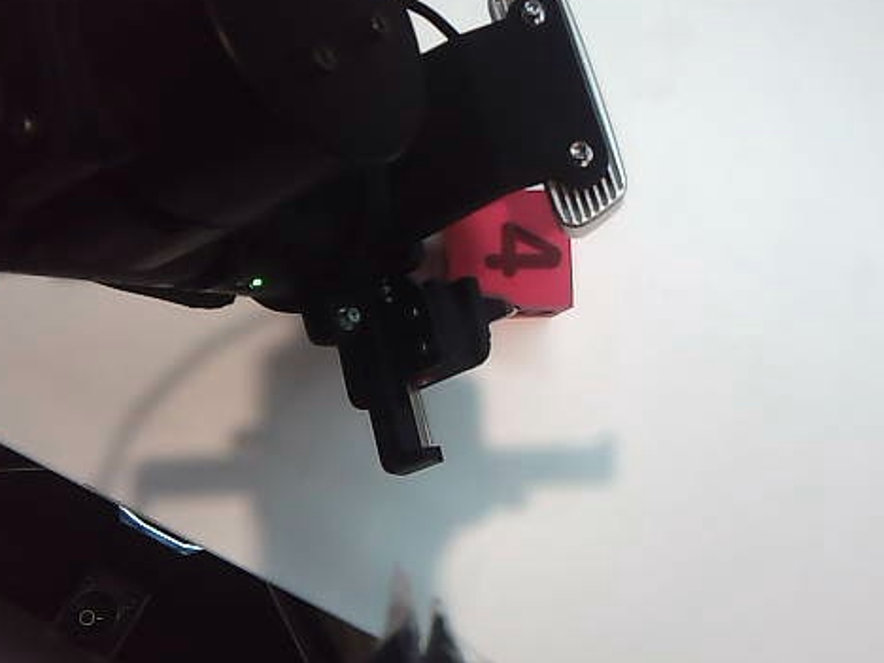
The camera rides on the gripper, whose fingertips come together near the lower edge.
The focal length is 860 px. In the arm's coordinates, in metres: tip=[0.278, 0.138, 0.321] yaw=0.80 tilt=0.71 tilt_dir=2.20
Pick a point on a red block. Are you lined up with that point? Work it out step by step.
Red block: pixel (514, 246)
Spot straight below the gripper: (396, 479)
Gap right in the image ≈ 0.045 m
Gap up in the image ≈ 0.098 m
Image right, in the arm's axes = (cos(yaw), sin(yaw)) = (cos(0.80), sin(0.80)) = (0.697, 0.717)
Image up, in the arm's axes = (-sin(yaw), cos(yaw)) = (-0.717, 0.697)
Move = gap right * image right + gap up * image up = 0.045 * (0.697, 0.717) + 0.098 * (-0.717, 0.697) = (-0.039, 0.101) m
Goal = tip + move = (0.278, 0.138) + (-0.039, 0.101) = (0.239, 0.239) m
Length of the move = sqrt((-0.039)^2 + 0.101^2) = 0.108 m
Lined up (within 0.02 m)? 0.108 >= 0.02, so no
